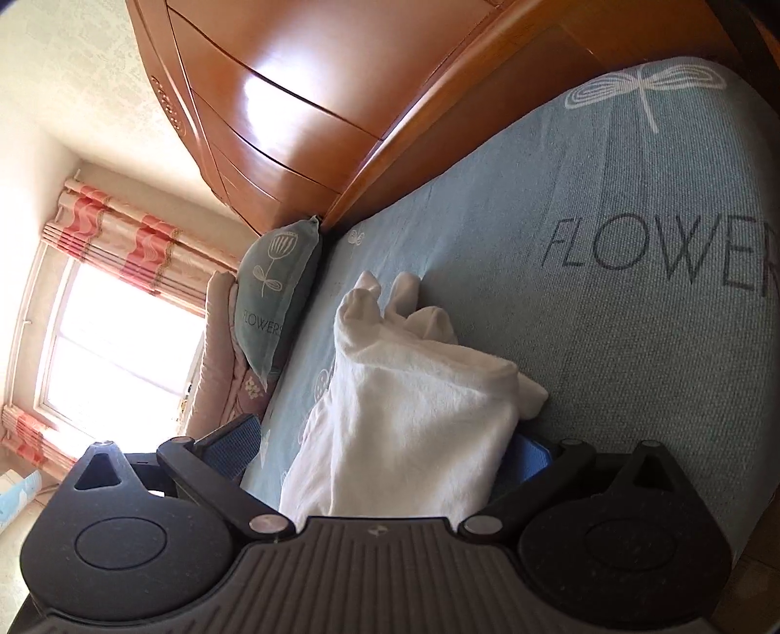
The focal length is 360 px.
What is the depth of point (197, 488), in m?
0.065
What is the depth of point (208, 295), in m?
0.985
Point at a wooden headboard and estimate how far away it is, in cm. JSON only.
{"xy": [329, 108], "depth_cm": 35.2}
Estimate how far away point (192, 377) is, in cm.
250.0
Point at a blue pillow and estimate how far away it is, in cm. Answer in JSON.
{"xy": [277, 269], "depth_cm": 85.3}
